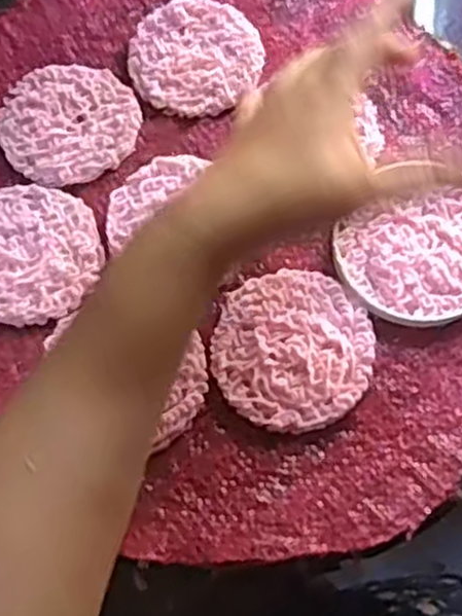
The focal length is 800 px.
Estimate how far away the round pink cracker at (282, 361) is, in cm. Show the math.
Opposite edges: (210, 351), (375, 351)
Real size: about 8.1 cm
Size in pixels = 375 - 210 = 165 px
Distance = focal length * real size / size in pixels = 800 * 8.1 / 165 = 39.3 cm
